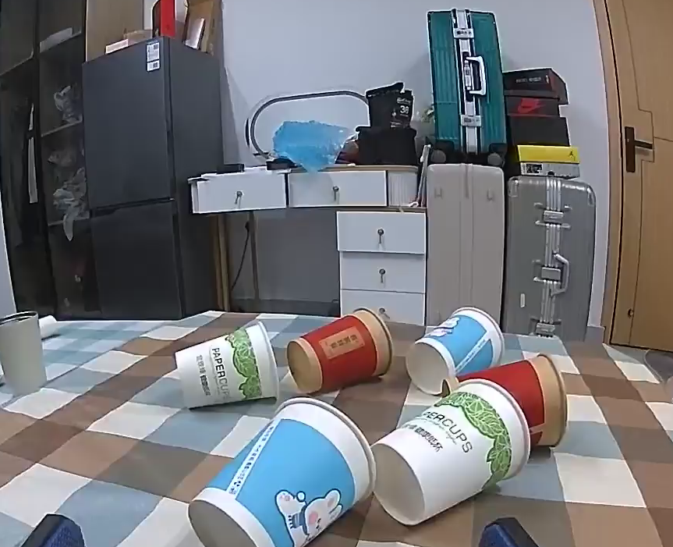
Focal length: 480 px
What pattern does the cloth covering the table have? Checkered
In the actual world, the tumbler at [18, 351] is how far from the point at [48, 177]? 82.7 in
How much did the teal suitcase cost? Can't tell from the photo
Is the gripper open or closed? It is open
